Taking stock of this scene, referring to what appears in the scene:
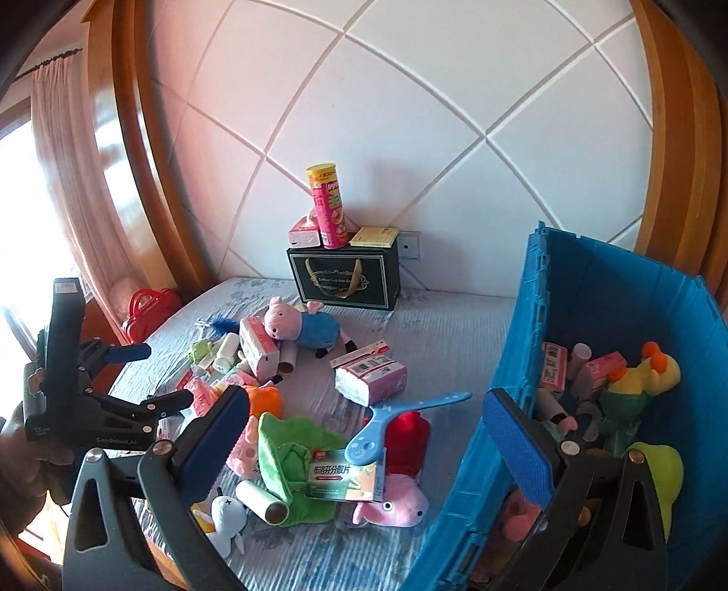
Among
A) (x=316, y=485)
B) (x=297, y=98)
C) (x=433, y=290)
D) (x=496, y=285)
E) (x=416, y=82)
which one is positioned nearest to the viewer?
(x=316, y=485)

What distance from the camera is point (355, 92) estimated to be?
0.528 metres

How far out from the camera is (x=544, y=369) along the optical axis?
1.523 feet

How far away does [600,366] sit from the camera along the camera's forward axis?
15.29 inches

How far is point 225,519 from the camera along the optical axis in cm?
31.6

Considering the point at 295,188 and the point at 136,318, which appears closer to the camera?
the point at 295,188

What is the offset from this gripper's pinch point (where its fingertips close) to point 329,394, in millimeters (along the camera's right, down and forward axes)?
(-73, 148, 444)

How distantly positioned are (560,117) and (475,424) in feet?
2.273

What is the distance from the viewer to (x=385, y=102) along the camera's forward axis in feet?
1.732

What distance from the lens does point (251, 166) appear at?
2.429 ft

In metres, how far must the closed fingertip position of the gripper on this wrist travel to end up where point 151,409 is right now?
0.171

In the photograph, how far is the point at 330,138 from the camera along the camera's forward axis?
2.053 ft

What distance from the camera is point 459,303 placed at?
2.464 feet

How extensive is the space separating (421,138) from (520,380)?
1.922 feet

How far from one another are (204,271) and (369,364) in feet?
2.951

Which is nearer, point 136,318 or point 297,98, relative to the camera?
point 297,98

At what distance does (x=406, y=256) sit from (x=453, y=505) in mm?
694

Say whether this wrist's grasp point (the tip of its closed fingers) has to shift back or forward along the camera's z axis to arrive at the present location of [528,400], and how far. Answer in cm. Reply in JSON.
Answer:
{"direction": "forward", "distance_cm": 4.6}

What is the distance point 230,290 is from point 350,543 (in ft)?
3.048

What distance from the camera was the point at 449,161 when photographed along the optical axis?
57.5 centimetres

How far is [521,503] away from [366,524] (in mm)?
245

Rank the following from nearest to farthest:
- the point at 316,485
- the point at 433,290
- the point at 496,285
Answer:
the point at 316,485 → the point at 496,285 → the point at 433,290

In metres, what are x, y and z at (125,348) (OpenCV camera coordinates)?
(-0.256, 0.043, 0.217)

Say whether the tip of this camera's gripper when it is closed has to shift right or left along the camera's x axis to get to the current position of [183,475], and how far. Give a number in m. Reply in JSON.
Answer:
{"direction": "left", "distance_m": 0.057}

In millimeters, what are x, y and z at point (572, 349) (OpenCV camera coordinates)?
(466, 94, 493)

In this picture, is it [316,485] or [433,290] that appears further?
[433,290]

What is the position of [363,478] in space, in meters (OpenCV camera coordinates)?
(0.000, 0.240, 0.339)
